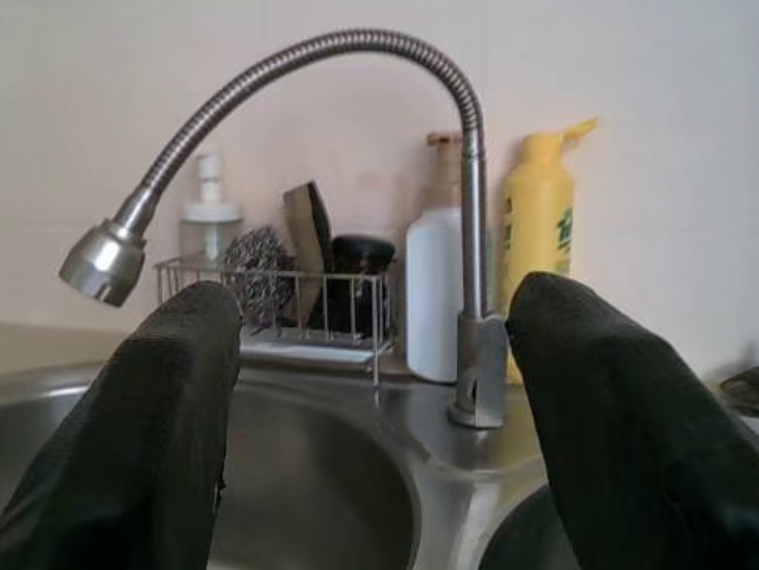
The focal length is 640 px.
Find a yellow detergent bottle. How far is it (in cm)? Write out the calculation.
Position in the image: (539, 185)
Endpoints: (504, 206), (572, 219)
Apparent size = √((572 − 504)² + (219 − 206)²) = 69 px
Real size ≈ 4.9 cm
Depth = focal length × real size ÷ apparent size = 640 × 4.9 ÷ 69 = 45.4 cm
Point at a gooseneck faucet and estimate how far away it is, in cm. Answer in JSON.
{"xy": [100, 265], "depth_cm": 33.9}
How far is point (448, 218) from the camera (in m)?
0.466
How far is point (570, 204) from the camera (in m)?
0.463
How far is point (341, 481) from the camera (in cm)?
43.5
